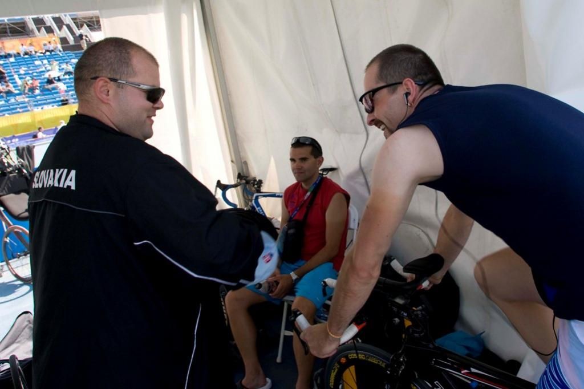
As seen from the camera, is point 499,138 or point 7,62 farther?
point 7,62

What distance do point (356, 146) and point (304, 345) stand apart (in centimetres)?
181

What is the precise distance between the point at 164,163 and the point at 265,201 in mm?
3361

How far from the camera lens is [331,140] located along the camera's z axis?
306 cm

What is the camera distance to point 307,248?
8.83 feet

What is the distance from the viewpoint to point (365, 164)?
2.77m

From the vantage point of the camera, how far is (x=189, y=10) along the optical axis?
391 centimetres

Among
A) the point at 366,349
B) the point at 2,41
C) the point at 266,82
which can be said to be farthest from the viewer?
the point at 2,41

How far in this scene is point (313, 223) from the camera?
8.78ft

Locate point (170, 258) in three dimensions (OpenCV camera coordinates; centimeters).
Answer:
(-33, 17, 99)

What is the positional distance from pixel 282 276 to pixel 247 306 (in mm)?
335

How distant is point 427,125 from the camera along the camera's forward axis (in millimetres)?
975

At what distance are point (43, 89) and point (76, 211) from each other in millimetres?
8939

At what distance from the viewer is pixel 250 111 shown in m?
4.06

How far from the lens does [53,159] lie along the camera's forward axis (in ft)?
3.54

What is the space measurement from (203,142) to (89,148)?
336cm

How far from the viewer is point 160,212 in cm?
96

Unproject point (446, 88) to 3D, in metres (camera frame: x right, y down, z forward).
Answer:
(0.50, -0.34, 1.20)

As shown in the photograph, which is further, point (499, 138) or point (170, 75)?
point (170, 75)

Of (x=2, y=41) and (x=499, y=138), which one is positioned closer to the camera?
(x=499, y=138)

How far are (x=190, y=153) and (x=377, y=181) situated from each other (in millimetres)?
3490

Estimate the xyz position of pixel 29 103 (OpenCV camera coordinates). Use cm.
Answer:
(-537, -186, 762)

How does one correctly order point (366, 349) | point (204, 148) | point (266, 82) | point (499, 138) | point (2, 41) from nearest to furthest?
point (499, 138), point (366, 349), point (266, 82), point (204, 148), point (2, 41)
